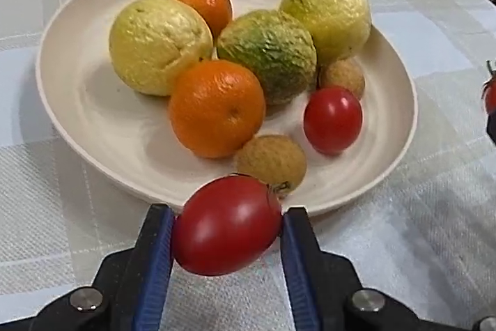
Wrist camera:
Q: Which side of centre would the cream plate at pixel (116, 127) appear on in a copy of this photo wrongly mirrored left-to-right once, left or right?
A. right
B. left
A: A. right
Q: Of right or left, which half of the picture contains the part of the cream plate at pixel (116, 127)?
A. right
B. left
A: B. left
